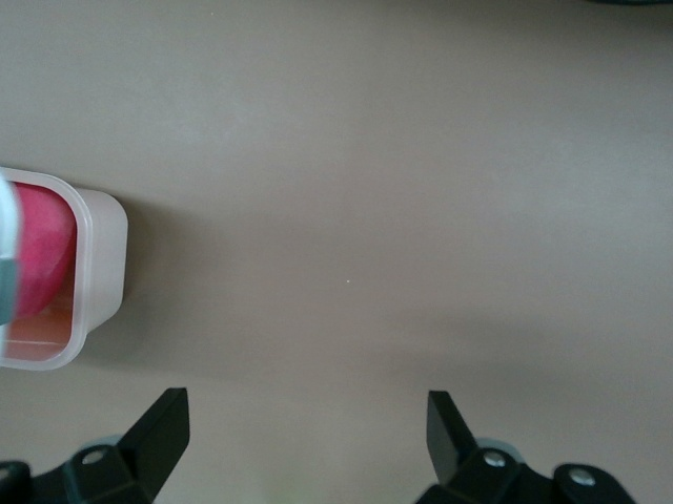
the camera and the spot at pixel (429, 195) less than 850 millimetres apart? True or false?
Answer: True
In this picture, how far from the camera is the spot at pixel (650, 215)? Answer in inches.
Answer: 23.1 inches
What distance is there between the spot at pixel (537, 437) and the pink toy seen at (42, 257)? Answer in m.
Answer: 0.742 metres
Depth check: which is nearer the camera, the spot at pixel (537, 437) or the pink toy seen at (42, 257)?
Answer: The pink toy seen at (42, 257)
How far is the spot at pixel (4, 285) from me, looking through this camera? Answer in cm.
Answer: 40.8 centimetres
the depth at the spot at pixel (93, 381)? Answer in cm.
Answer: 64.5 centimetres
